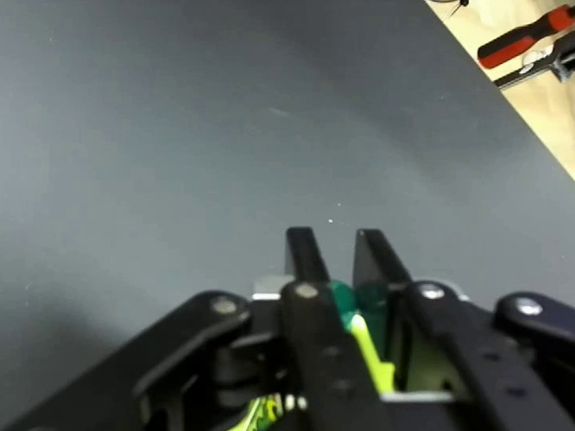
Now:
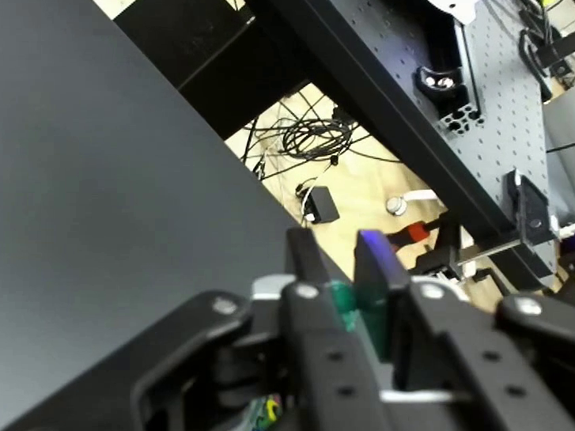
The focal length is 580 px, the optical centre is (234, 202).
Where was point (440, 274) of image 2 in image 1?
out of view
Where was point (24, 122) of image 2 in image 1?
out of view
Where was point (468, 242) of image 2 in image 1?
out of view
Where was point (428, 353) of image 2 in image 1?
on the gripper
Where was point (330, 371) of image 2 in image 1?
on the gripper
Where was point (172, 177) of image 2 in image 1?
out of view
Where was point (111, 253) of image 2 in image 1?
out of view
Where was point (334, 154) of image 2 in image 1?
out of view
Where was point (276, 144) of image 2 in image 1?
out of view
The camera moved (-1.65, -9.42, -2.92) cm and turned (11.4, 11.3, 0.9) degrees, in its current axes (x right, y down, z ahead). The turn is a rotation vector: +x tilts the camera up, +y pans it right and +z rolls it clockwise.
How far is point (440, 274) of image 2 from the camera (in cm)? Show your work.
Match in image 1: out of view, so can't triangulate
Estimated depth ~ 55.9 cm
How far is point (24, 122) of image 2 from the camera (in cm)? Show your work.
Match in image 1: out of view, so can't triangulate
Estimated depth ~ 36.3 cm
